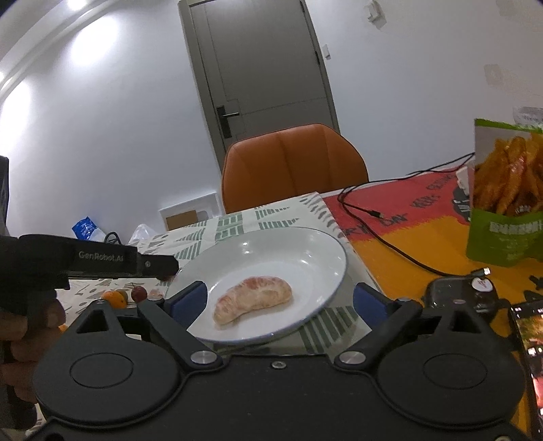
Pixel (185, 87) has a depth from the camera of 149.0 cm.
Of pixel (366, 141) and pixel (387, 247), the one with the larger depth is pixel (366, 141).
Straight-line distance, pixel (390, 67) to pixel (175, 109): 138.7 cm.
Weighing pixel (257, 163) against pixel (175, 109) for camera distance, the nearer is pixel (257, 163).
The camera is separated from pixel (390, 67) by 83.8 cm.
